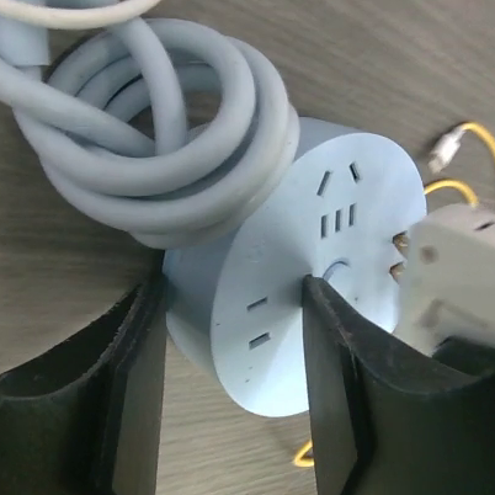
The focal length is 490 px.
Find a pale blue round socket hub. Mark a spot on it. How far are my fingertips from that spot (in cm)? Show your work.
Where the fingertips would meet: at (235, 287), depth ≈ 14.9 cm
Pale blue round socket hub: at (350, 191), depth ≈ 14.8 cm
Forward = object depth − fingertip depth = 14.8 − 14.9 = -0.1 cm
Right of the fingertips ≈ 3.5 cm
Down from the fingertips ≈ -2.9 cm
Straight-line distance = √(forward² + right² + down²) = √((-0.1)² + 3.5² + (-2.9)²) = 4.5 cm
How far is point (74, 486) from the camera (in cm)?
6.4
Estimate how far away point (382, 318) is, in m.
0.178
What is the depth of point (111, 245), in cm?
14.2
